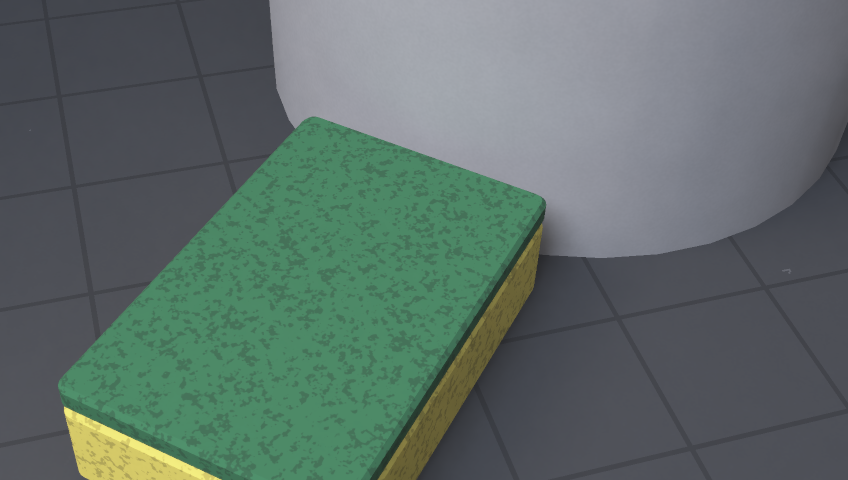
<question>how far away is pixel x=521, y=127 from the camera in this shot
No need to be exact. Tell me briefly.</question>
<answer>I'd say 277 mm.</answer>
<question>how far away is the sponge seen at x=311, y=321 from the camera in this shot
No need to be exact. Tell me briefly.</question>
<answer>I'd say 245 mm.</answer>
<question>how far away is pixel x=367, y=379 from the camera in this shot
No need to be exact. Tell me briefly.</question>
<answer>I'd say 235 mm.</answer>
<question>how far away is pixel x=233, y=251 from the camera in this shot
No need to be exact. Tell me briefly.</question>
<answer>I'd say 258 mm.</answer>
<question>how far away is pixel x=840, y=139 from the camera in this shot
No need to be exact. Tell me briefly.</question>
<answer>I'd say 334 mm.</answer>
